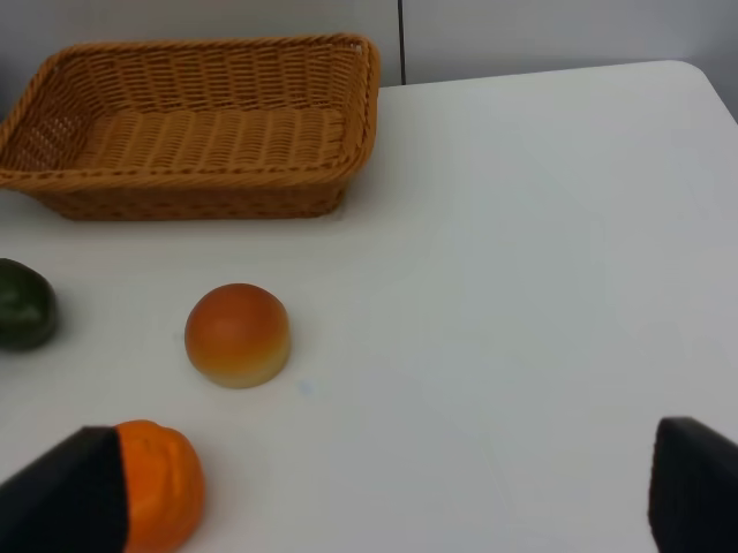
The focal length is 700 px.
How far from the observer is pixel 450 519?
15.06 inches

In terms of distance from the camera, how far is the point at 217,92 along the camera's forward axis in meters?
0.644

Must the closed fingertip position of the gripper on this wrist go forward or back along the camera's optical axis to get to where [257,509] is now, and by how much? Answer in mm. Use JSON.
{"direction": "forward", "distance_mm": 274}

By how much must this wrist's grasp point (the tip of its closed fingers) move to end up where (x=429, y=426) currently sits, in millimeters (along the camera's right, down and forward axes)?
(32, 59, 301)

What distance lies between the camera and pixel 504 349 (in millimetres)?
454

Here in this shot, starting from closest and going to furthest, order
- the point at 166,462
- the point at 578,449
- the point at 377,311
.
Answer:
the point at 166,462
the point at 578,449
the point at 377,311

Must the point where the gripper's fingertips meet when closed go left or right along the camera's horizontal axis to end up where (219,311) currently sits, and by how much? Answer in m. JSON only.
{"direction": "left", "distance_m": 0.094}

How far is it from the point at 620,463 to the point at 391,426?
0.430 feet

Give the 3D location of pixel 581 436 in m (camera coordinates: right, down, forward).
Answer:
(0.121, 0.092, 0.410)

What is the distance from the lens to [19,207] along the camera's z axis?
0.580m

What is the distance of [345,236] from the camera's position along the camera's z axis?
534 millimetres

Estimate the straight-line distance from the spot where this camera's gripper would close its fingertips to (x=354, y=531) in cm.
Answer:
28.3

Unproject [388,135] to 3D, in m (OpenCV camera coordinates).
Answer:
(0.014, -0.125, 0.614)

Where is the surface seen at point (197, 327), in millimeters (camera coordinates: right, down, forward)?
(-105, 30, 424)

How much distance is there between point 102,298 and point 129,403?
0.323 feet

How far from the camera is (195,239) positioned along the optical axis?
54.4 cm

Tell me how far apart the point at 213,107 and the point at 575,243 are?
353mm

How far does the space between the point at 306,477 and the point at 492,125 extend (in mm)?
354

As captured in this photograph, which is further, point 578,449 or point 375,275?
point 375,275

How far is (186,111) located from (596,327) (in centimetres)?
41.9

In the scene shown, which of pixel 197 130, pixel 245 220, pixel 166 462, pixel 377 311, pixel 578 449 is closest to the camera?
pixel 166 462

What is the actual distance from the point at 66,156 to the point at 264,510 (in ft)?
1.226

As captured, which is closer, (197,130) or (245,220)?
(245,220)

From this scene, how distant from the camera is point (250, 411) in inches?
17.18

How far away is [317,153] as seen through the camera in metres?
0.603

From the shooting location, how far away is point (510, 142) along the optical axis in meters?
0.596

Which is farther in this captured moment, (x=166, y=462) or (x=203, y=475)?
(x=203, y=475)
